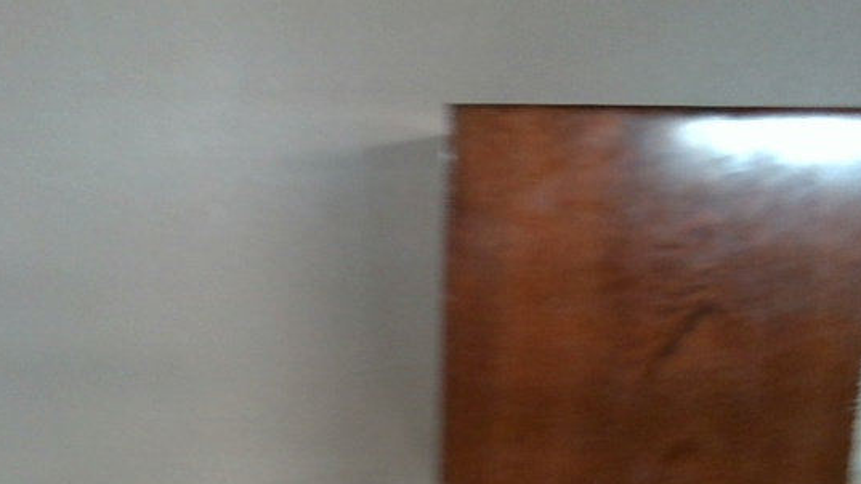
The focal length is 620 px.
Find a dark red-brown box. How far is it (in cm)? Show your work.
Position in the image: (653, 361)
Opposite edges: (442, 369), (859, 375)
Apparent size = √((859 - 442)² + (375 - 369)²) = 417 px
Actual size ≈ 25.0 cm
Distance = focal length × actual size / apparent size = 620 × 25.0 / 417 = 37.2 cm
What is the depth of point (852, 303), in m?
0.362
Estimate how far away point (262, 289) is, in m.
0.598
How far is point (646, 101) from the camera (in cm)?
54.9
